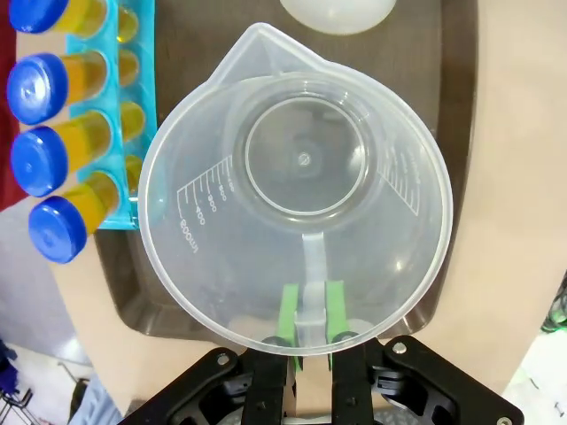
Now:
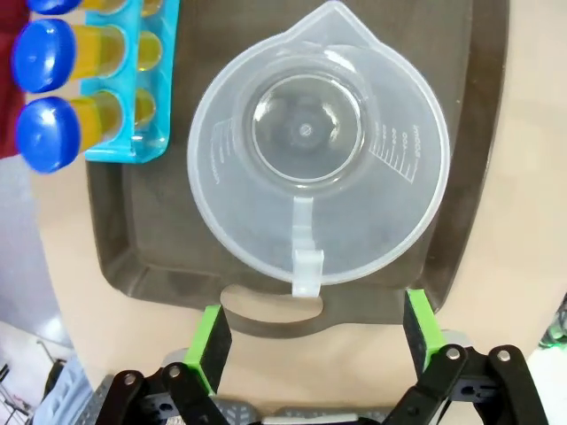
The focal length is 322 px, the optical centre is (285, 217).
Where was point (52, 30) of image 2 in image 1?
[41, 141]
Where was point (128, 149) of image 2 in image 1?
[129, 219]
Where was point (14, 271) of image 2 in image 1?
[28, 298]
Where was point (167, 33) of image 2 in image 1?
[147, 97]
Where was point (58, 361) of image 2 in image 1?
[81, 380]
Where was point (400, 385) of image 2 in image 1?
hidden
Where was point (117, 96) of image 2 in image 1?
[109, 175]
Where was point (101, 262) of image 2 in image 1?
[117, 308]
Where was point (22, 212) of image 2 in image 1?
[30, 241]
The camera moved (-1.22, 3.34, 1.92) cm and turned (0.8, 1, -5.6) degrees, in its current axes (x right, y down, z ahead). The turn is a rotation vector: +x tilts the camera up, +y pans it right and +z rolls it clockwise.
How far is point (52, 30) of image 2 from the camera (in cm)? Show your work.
Match in image 1: (41, 141)
Lens distortion: too large to triangulate
Depth by eye ≈ 8.9 cm
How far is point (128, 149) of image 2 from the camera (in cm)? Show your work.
Match in image 1: (129, 219)
Lens distortion: too large to triangulate
Depth by eye ≈ 16.9 cm
